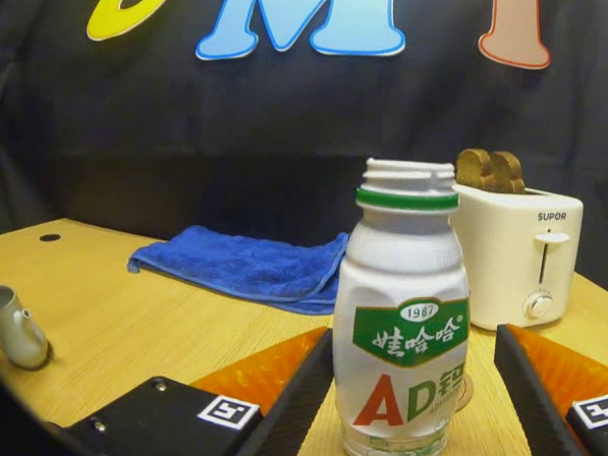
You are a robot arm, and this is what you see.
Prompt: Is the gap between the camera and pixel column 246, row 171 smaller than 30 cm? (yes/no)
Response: No.

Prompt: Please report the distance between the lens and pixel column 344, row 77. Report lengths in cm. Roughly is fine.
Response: That's 45 cm.

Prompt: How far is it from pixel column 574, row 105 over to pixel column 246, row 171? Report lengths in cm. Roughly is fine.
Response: About 60 cm, straight-line.

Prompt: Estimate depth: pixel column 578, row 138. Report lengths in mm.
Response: That's 398 mm.

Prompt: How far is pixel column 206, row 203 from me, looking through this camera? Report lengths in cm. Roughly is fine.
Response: That's 57 cm.

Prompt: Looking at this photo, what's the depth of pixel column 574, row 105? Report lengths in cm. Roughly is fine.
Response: Pixel column 574, row 105 sits about 38 cm away.

